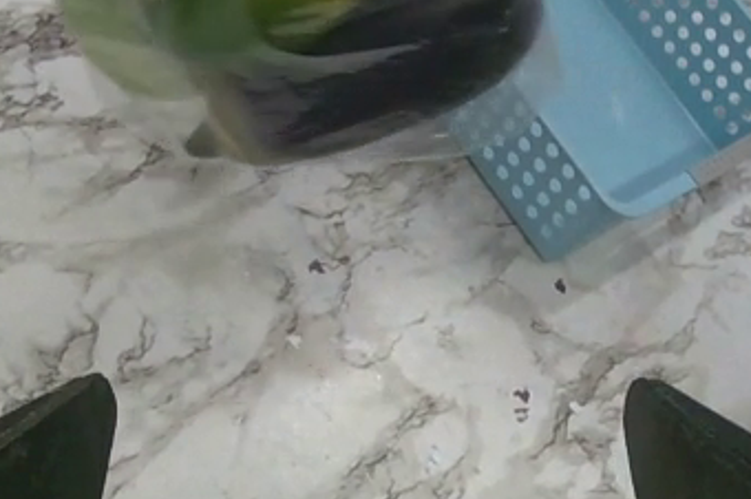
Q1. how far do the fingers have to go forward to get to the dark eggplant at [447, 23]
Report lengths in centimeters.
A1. I'd say 17.4 cm.

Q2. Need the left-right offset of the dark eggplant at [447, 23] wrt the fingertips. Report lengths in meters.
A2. It comes to 0.020 m to the right.

